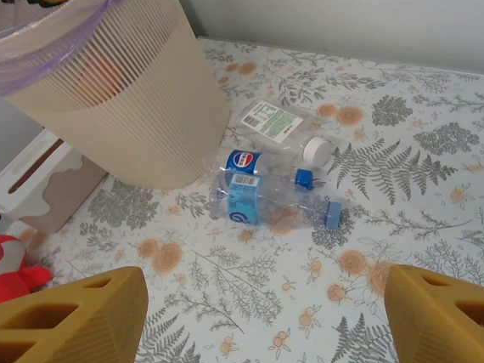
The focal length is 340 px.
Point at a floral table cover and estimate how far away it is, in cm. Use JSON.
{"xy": [430, 170], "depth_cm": 41.7}
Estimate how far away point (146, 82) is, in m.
0.414
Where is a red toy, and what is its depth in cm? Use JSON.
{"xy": [13, 280], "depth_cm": 47.9}
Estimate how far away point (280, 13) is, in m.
0.692
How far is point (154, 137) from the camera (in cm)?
45.7
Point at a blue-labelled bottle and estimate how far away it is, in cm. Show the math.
Pixel: (247, 199)
Edge pixels: (210, 194), (341, 209)
Size in the image = √((341 − 210)² + (209 − 194)²) = 132 px
True size ≈ 16.7 cm
Distance from the camera = focal length × true size ÷ size in the image = 340 × 16.7 ÷ 132 = 43.0 cm
